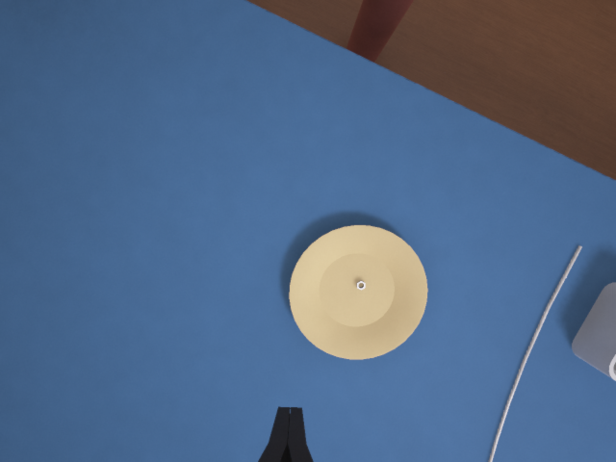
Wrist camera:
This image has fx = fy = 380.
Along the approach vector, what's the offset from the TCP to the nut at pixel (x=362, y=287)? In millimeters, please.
277 mm.
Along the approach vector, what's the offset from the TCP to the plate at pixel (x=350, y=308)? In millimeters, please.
280 mm.
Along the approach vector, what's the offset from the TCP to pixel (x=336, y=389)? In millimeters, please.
284 mm.
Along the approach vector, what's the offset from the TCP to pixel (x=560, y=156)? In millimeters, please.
288 mm.
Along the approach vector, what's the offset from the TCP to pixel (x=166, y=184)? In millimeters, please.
279 mm.
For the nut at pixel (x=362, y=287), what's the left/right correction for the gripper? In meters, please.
0.072 m right.
